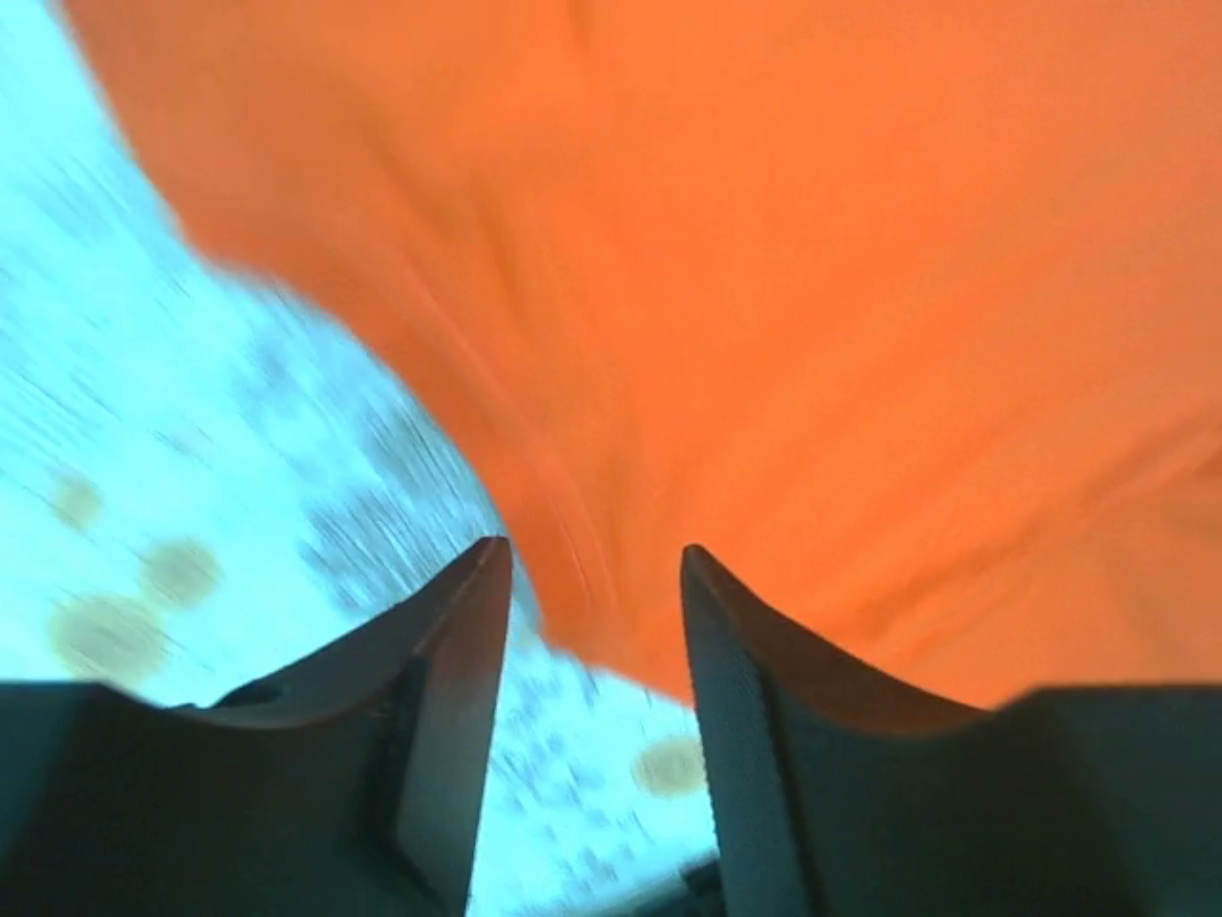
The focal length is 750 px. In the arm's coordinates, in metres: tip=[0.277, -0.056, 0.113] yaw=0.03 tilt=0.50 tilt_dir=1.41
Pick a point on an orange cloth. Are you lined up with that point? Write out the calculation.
Orange cloth: at (833, 291)
Spot straight below the gripper: (562, 407)
Gap right in the image ≈ 0.084 m
Gap up in the image ≈ 0.034 m
Image right, in the arm's axes = (cos(yaw), sin(yaw)) = (cos(0.03), sin(0.03)) = (1.000, 0.030)
Image up, in the arm's axes = (-sin(yaw), cos(yaw)) = (-0.030, 1.000)
Move = gap right × image right + gap up × image up = 0.084 × (1.000, 0.030) + 0.034 × (-0.030, 1.000) = (0.083, 0.037) m
New position = tip + move = (0.277, -0.056) + (0.083, 0.037) = (0.360, -0.019) m
Length of the move = √(0.083² + 0.037²) = 0.091 m
Lined up (within 0.02 m)? 0.091 ≥ 0.02, so no
